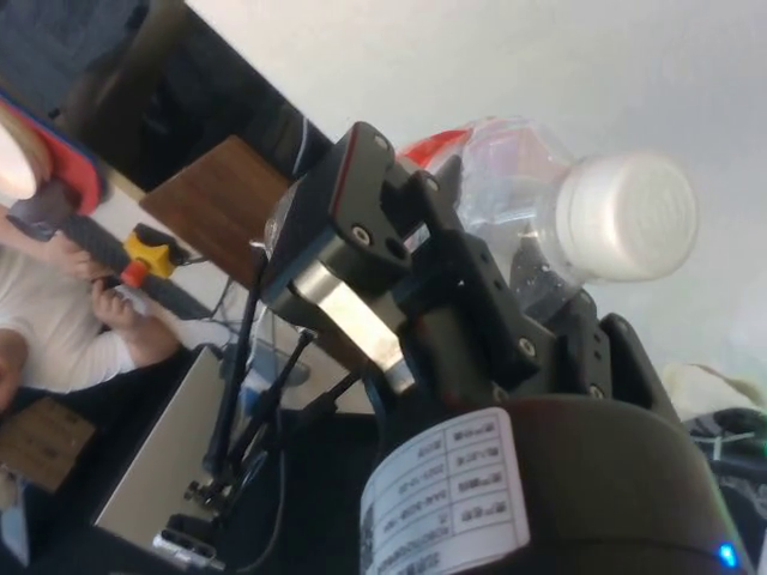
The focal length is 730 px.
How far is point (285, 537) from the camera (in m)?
1.18
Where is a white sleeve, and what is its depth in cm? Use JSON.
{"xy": [104, 359], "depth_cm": 195.8}
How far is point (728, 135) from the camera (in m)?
0.55
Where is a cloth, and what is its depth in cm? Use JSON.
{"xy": [43, 304], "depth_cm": 187.8}
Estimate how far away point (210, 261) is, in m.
1.31
